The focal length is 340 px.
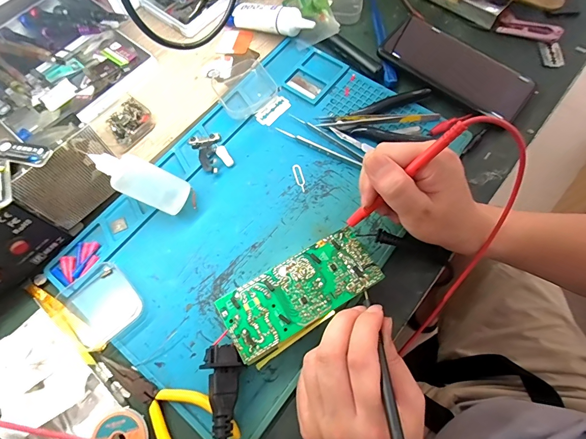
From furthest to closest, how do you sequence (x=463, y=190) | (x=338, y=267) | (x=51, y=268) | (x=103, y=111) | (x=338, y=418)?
(x=103, y=111) > (x=51, y=268) > (x=338, y=267) > (x=463, y=190) > (x=338, y=418)

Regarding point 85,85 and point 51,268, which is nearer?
point 51,268

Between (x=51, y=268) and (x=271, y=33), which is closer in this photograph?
(x=51, y=268)

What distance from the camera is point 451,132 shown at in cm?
22.5

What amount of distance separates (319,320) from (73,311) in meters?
0.223

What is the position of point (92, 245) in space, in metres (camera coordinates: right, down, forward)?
(-0.193, 0.025, 0.332)

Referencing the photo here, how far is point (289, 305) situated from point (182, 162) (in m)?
0.192

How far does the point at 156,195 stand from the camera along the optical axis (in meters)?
0.324

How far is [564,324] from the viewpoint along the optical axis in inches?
19.52

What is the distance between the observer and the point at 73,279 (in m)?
0.322

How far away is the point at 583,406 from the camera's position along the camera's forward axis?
429 millimetres

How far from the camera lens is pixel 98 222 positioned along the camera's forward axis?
0.343m

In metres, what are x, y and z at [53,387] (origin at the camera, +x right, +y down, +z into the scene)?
(-0.200, 0.141, 0.289)

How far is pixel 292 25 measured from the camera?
1.344 ft

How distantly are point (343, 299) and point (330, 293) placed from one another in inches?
0.45

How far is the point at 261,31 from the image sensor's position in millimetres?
432

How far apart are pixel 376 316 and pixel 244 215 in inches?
6.46

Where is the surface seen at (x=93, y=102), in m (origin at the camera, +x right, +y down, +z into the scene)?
(-0.231, -0.136, 0.400)

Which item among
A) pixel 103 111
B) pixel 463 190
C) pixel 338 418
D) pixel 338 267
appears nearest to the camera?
pixel 338 418

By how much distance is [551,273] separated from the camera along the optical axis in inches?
12.29

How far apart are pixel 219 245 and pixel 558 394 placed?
45.5cm

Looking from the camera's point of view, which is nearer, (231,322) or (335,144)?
(231,322)

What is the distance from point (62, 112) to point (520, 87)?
536mm
